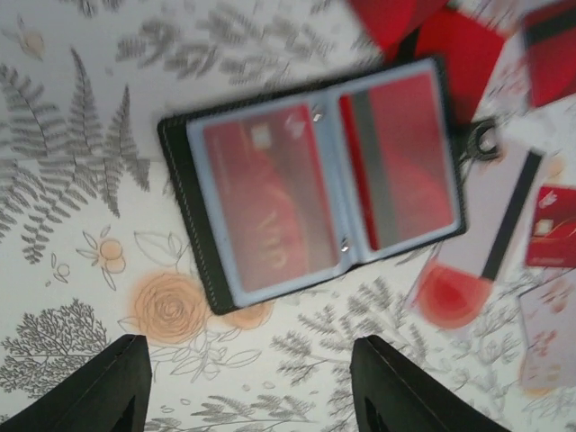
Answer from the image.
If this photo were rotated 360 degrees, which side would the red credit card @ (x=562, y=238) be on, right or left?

Right

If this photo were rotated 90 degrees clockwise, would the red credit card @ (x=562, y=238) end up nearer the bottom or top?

Bottom

